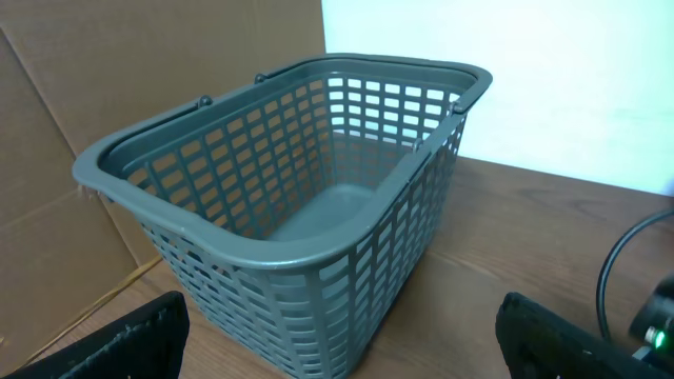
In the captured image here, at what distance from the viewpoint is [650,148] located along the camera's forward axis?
2.031 ft

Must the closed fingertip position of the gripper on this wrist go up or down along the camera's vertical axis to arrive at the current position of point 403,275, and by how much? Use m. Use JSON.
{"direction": "down", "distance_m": 0.078}

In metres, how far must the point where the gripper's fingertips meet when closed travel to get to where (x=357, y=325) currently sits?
0.270

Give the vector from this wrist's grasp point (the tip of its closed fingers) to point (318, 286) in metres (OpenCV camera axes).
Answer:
(-0.014, 0.035, 0.146)

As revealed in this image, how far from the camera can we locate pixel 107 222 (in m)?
0.494

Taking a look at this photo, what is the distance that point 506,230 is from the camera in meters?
0.599

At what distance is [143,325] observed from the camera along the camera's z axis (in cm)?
7.6

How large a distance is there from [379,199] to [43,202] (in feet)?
1.438

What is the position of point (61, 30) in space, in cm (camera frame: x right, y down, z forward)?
(-32.0, -18.4, 38.9)

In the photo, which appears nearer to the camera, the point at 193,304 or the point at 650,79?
the point at 193,304

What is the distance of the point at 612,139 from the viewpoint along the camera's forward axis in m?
0.642

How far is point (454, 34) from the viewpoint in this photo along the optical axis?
0.687 metres

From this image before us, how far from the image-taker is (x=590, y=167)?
0.685 metres

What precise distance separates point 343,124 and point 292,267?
46.3 cm

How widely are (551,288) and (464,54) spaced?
1.547 ft

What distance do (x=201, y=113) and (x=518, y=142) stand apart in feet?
2.099

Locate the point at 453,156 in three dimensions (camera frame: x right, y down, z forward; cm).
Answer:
(15.0, -4.4, 45.1)

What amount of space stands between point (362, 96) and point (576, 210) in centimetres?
44.8

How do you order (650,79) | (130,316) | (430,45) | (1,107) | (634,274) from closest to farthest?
(130,316)
(1,107)
(634,274)
(650,79)
(430,45)

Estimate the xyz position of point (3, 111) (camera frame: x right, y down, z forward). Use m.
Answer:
(-0.365, -0.085, 0.368)

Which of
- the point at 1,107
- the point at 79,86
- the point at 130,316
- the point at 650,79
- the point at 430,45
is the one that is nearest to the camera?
the point at 130,316

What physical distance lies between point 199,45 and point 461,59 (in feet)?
1.657

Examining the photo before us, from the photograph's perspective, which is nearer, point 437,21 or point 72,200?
point 72,200

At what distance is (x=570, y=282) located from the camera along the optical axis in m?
0.498

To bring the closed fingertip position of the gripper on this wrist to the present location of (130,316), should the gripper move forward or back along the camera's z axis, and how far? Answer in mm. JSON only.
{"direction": "back", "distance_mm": 19}

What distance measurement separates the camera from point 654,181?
0.642 meters

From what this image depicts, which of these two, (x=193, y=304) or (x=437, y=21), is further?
(x=437, y=21)
